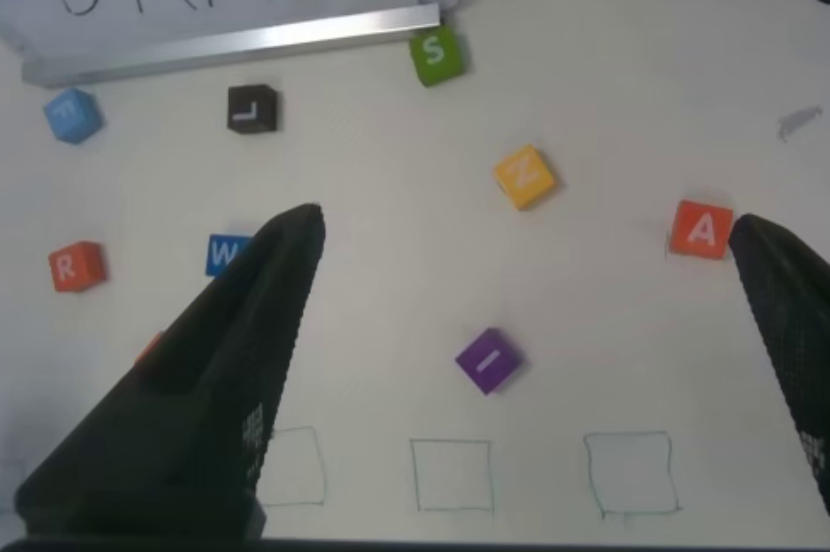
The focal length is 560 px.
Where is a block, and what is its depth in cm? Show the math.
Location: (72, 115)
Edges: (62, 92), (85, 138)
Span in the image = √((85 − 62)² + (138 − 92)²) = 51 px
Actual span ≈ 3.7 cm
Depth = focal length × actual span / span in the image = 560 × 3.7 / 51 = 40.6 cm
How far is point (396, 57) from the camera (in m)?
0.381
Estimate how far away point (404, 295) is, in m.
0.365
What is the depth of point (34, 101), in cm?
43.5
